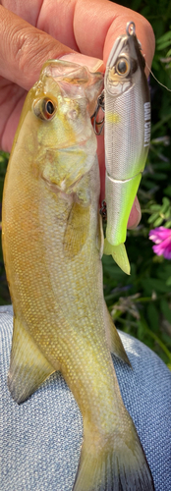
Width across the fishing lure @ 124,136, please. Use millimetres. roughly 19 mm
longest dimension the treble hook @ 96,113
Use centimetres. roughly 2.1 cm
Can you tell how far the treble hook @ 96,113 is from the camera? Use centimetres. roughly 25.1 cm
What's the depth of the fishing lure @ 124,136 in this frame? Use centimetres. roughly 22.9 cm
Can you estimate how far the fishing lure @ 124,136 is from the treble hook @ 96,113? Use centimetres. roughly 2.9 cm
